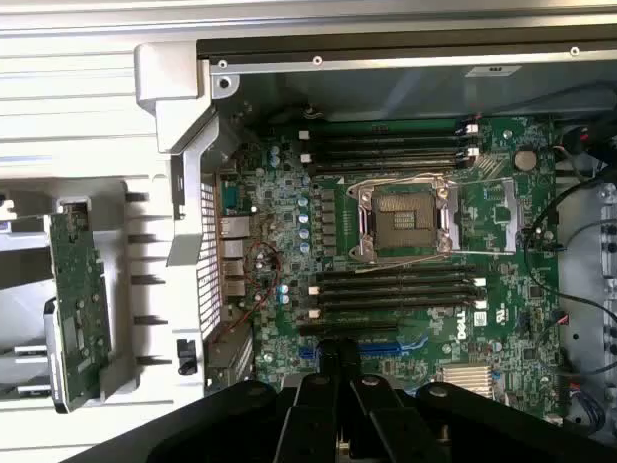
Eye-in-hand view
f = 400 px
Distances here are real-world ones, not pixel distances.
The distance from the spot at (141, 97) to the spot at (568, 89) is 285 millimeters.
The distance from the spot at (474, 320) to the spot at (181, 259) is 277 millimeters.
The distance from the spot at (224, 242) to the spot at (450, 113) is 226 millimeters.
